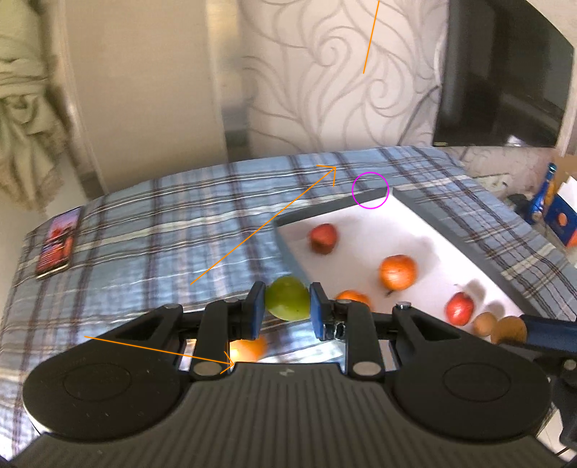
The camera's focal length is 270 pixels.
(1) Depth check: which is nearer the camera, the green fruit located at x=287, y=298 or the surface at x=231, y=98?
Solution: green fruit located at x=287, y=298
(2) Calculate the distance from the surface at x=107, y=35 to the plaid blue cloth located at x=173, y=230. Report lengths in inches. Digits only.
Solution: 15.4
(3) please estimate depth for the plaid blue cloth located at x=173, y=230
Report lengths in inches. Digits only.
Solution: 13.7
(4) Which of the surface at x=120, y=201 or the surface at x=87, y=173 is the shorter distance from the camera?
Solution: surface at x=120, y=201
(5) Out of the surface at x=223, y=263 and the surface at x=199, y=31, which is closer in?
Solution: surface at x=223, y=263
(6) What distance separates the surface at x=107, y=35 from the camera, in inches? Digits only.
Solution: 12.2
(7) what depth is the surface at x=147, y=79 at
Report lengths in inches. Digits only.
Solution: 15.4
